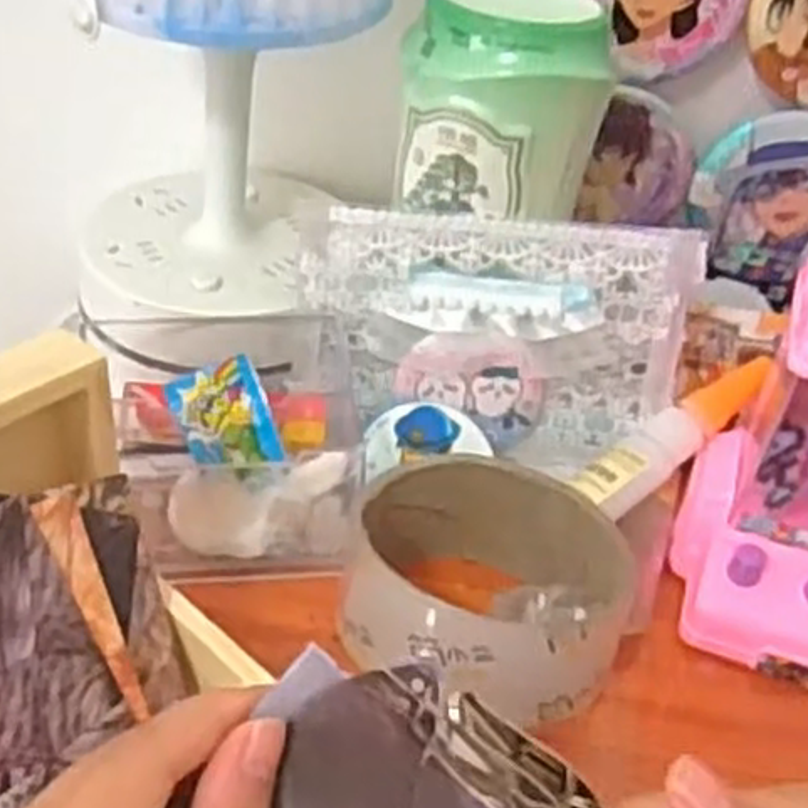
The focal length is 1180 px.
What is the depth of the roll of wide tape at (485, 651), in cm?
40.8
